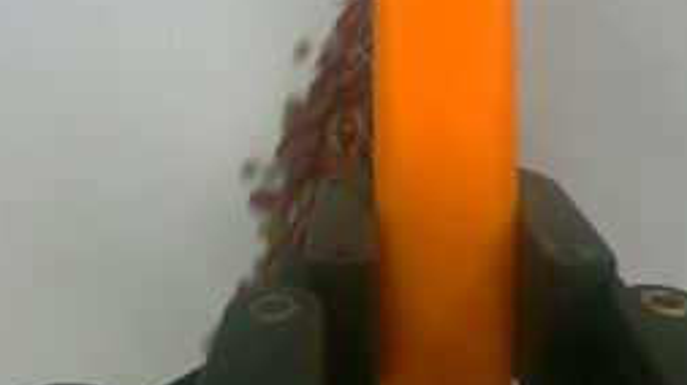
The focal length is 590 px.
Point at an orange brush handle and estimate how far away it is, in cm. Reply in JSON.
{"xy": [443, 28], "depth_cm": 8.8}
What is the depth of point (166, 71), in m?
0.193
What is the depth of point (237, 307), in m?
0.074
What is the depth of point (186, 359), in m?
0.183
